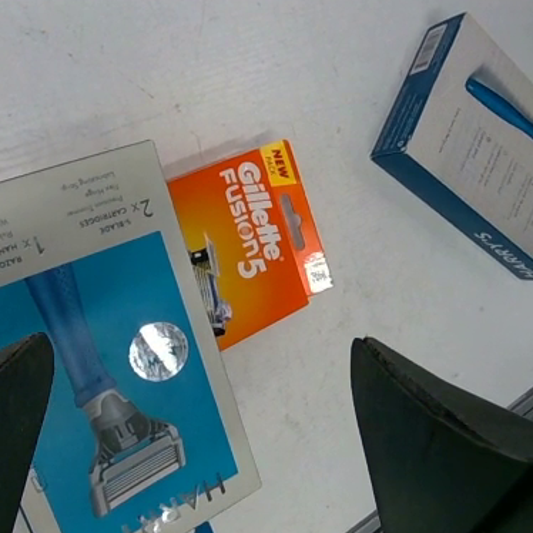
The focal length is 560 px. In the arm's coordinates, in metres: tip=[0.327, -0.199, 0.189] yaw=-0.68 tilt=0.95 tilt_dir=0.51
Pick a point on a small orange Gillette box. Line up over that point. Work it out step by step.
Small orange Gillette box: pixel (235, 203)
Going straight down, the gripper lands at: (99, 311)
Offset right in the picture: about 0.086 m
Offset up in the picture: about 0.056 m
Picture right, in the arm's axes = (cos(yaw), sin(yaw)) = (cos(-0.68), sin(-0.68)) = (0.778, -0.629)
Picture up, in the arm's axes = (-sin(yaw), cos(yaw)) = (0.629, 0.778)
Move = offset right * picture right + offset up * picture up = 0.086 * (0.778, -0.629) + 0.056 * (0.629, 0.778) = (0.102, -0.011) m
Target = tip + move = (0.327, -0.199) + (0.102, -0.011) = (0.429, -0.210) m
Distance to move = sqrt(0.102^2 + (-0.011)^2) = 0.103 m
Lined up before moving (within 0.02 m)? 0.103 >= 0.02, so no
